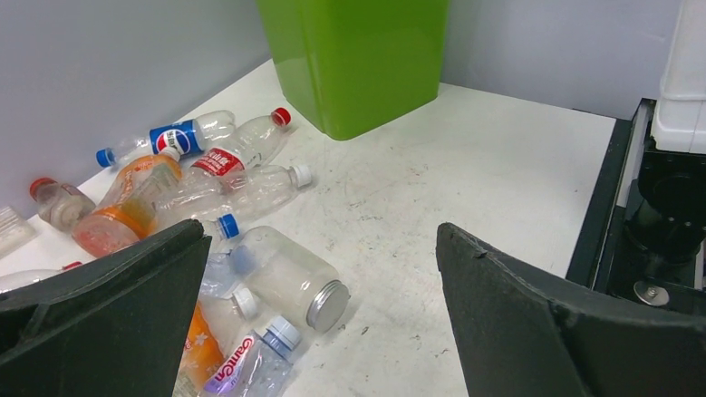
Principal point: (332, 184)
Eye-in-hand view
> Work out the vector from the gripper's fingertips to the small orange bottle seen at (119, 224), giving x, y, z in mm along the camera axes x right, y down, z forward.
(-252, 31, 321)
